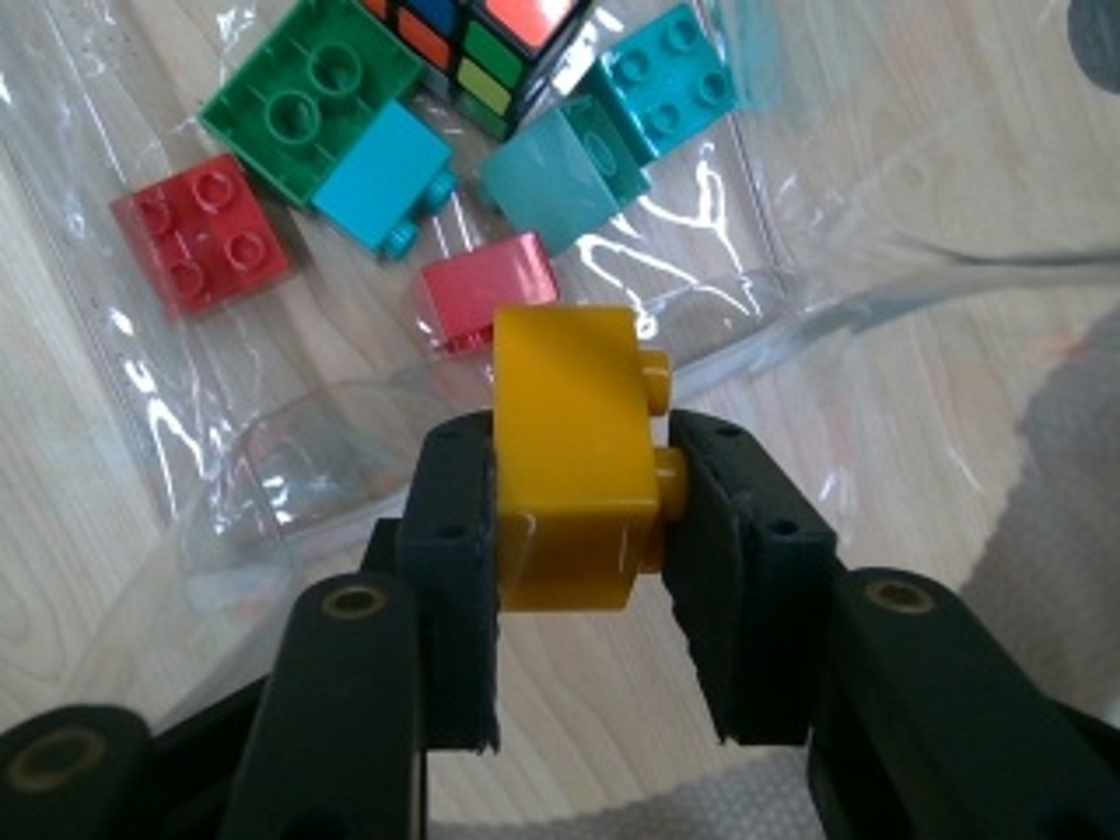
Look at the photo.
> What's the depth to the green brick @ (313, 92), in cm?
around 19.0 cm
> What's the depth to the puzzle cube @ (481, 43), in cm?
around 16.8 cm
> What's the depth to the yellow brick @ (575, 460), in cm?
around 9.6 cm
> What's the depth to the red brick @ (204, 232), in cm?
around 18.7 cm
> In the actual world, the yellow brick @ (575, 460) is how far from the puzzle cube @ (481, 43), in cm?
around 11.6 cm
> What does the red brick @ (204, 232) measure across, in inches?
around 1.2 in
